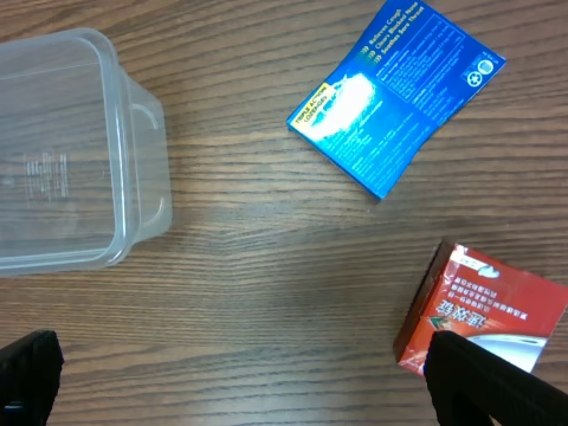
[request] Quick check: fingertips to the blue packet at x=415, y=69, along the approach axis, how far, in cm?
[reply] about 18.2 cm
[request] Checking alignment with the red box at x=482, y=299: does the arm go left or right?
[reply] right
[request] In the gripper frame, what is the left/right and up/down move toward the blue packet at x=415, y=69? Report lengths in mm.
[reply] 110 mm to the right; 53 mm up
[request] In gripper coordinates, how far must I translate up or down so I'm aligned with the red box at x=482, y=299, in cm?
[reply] 7.2 cm down
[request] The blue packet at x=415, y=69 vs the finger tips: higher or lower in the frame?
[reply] higher
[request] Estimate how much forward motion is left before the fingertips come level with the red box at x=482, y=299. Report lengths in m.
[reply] about 0.116 m
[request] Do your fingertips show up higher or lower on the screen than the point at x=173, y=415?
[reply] higher
